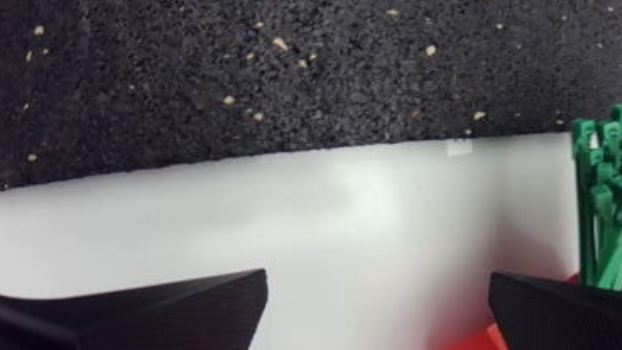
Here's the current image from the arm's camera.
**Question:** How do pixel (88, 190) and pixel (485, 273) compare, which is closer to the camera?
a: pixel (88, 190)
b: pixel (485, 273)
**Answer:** a

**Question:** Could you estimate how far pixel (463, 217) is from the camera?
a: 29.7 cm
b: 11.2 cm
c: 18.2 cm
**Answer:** c

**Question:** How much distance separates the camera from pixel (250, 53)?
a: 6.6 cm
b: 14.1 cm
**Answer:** b

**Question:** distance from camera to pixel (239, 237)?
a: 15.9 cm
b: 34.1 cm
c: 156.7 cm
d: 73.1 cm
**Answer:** a

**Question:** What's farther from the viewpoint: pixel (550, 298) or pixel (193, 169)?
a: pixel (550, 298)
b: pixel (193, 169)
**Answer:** b

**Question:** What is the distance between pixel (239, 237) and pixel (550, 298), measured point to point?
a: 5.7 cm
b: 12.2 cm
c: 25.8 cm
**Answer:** b

